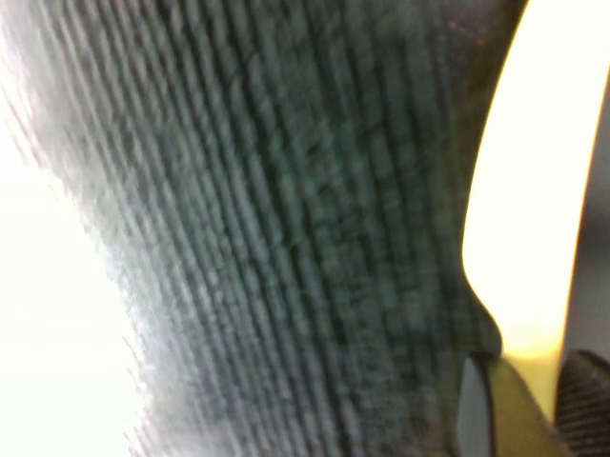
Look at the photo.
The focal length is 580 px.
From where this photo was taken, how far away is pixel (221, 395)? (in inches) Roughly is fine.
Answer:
Around 6 inches.
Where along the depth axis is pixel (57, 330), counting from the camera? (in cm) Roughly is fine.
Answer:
Around 14 centimeters.
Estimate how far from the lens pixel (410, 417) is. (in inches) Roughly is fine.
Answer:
Around 6 inches.
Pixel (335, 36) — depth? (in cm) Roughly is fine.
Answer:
Around 12 centimeters.
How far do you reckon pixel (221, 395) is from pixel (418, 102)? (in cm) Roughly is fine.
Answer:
Around 9 centimeters.
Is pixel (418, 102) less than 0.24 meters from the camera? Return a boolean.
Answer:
True
